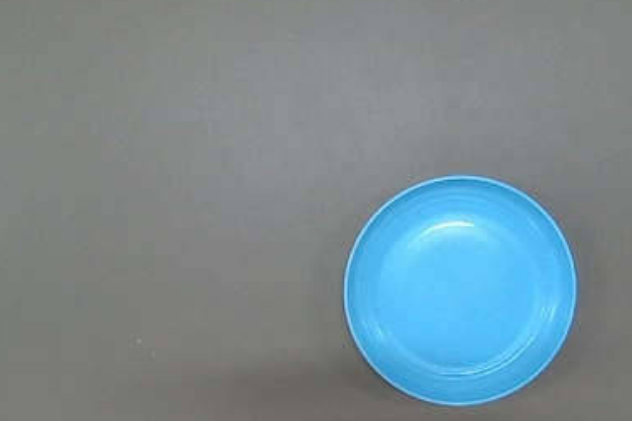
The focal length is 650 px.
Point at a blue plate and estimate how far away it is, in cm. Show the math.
Pixel: (461, 282)
Endpoints: (378, 372), (542, 208)
Size in pixels = √((542 - 378)² + (372 - 208)²) = 232 px
Real size ≈ 19.6 cm
Distance from the camera = focal length · real size / size in pixels = 650 · 19.6 / 232 = 54.9 cm
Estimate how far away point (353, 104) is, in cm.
55.8
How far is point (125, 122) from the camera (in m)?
0.566
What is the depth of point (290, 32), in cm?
55.3
